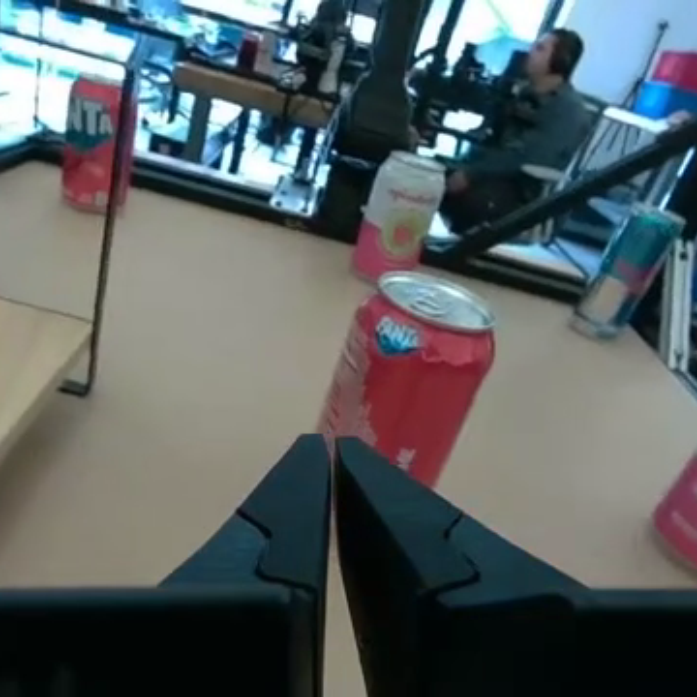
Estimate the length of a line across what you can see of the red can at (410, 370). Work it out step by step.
Real span: about 6.3 cm
Opposite edges: (347, 341), (473, 399)
Span in pixels = sqrt((473 - 347)^2 + (399 - 341)^2) = 139 px
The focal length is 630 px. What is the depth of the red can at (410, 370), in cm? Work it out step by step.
Depth = focal length * real span / span in pixels = 630 * 6.3 / 139 = 28.6 cm
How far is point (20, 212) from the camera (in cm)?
61.1
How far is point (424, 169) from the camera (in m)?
0.625
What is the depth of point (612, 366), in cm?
62.4
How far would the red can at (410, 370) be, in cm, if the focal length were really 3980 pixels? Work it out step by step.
Depth = focal length * real span / span in pixels = 3980 * 6.3 / 139 = 180.4 cm
